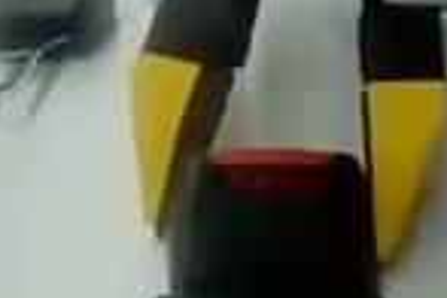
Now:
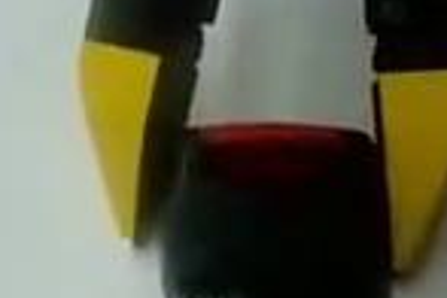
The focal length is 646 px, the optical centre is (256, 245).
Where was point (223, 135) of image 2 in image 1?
moved
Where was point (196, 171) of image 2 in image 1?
moved
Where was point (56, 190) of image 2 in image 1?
out of view
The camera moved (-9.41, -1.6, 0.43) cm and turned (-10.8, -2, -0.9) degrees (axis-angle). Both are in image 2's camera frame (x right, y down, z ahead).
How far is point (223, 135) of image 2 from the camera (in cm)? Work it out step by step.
Same point in image 1: it moved, so can't triangulate
Estimated depth ≈ 15.3 cm
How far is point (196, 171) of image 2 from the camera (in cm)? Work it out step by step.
Same point in image 1: it moved, so can't triangulate
Estimated depth ≈ 14.9 cm
